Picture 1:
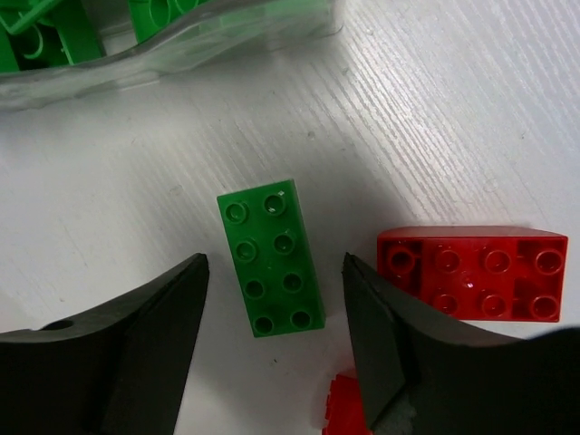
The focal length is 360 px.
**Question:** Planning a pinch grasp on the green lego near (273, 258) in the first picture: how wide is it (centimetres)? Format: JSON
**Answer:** {"result_cm": 3.1}

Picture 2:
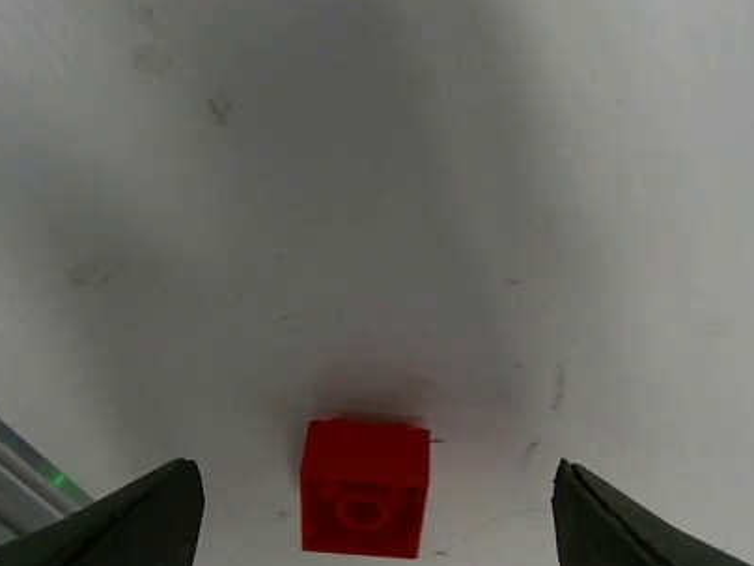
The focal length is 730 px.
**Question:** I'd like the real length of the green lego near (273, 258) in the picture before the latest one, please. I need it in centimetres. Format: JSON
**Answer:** {"result_cm": 6.0}

